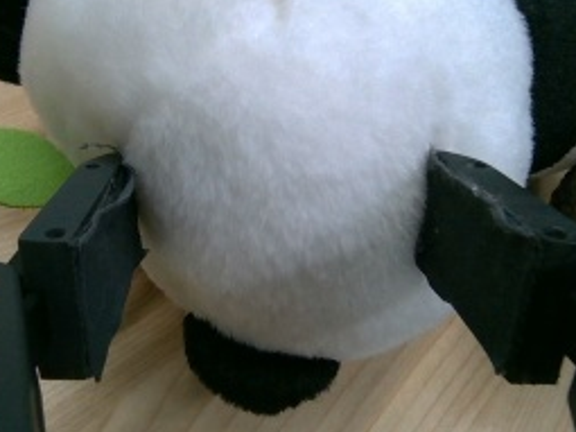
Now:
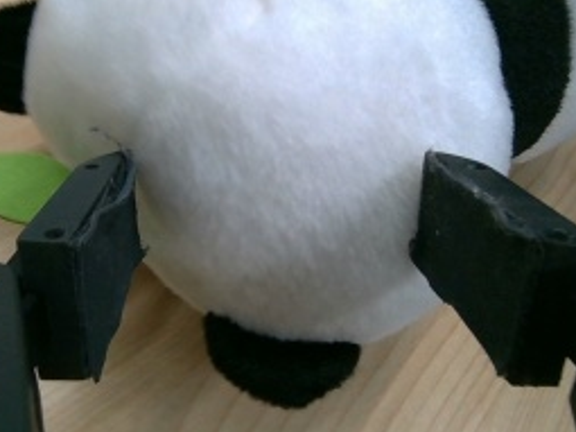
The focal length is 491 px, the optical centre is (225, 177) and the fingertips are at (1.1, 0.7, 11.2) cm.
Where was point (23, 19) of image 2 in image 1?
out of view
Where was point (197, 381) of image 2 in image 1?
[178, 365]
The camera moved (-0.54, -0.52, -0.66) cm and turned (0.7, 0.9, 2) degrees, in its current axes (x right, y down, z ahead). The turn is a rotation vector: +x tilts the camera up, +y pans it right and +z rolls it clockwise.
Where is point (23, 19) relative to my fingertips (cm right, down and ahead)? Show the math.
Match in image 1: out of view, so can't triangulate
Depth ≈ 13.0 cm
Right of the camera = (x − centre x) × depth ÷ focal length = (23 − 225) × 13.0 ÷ 491 = -5.3 cm
Down from the camera = (y − centre y) × depth ÷ focal length = (19 − 177) × 13.0 ÷ 491 = -4.2 cm
Offset = (right, down, depth) − fingertips = (-5.3, -4.2, 13.0) − (1.1, 0.7, 11.2) = (-6.4, -4.9, 1.8) cm
Between the fingers? no
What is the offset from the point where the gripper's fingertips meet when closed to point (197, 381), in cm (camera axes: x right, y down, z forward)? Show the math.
Match in image 1: (178, 365)
Lens distortion: small
Corrected for the turn = (178, 365) rotated by (-0.7, -0.9, -2) degrees = (177, 374)
Parallax in x = 177 − 197 = -20 px
Pixels from centre = 177 − 225 = -48 px
Depth = (focal length × move right − pixels from centre × move ahead) ÷ parallax = (491 × (-0.54) − (-48) × (-0.66)) ÷ (-20) = (-265.14 − 31.68) ÷ (-20) = -296.82 ÷ (-20) = 14.8 cm
Right of the camera = (x − centre x) × depth ÷ focal length = (197 − 225) × 14.8 ÷ 491 = -0.8 cm
Down from the camera = (y − centre y) × depth ÷ focal length = (381 − 177) × 14.8 ÷ 491 = 6.1 cm
Offset = (right, down, depth) − fingertips = (-0.8, 6.1, 14.8) − (1.1, 0.7, 11.2) = (-1.9, 5.4, 3.6) cm
Between the fingers? no
